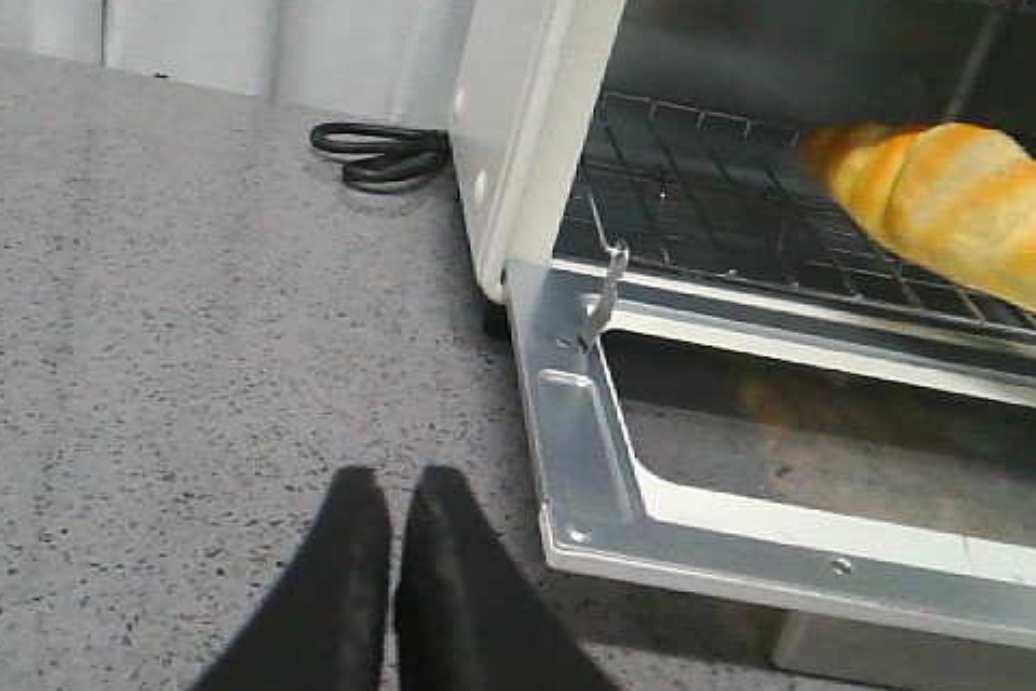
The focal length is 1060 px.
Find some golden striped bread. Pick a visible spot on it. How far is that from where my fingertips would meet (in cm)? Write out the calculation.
Where the fingertips would meet: at (399, 544), depth ~ 11.6 cm
Golden striped bread: at (950, 197), depth ~ 39.2 cm
Ahead = object depth - fingertip depth = 39.2 - 11.6 = 27.6 cm
Right of the fingertips ~ 20.1 cm
Down from the fingertips ~ -4.9 cm
Total distance = sqrt(ahead**2 + right**2 + down**2) = sqrt(27.6**2 + 20.1**2 + (-4.9)**2) = 34.5 cm
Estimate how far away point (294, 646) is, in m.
0.077
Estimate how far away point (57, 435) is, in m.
0.332
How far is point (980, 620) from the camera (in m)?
0.282
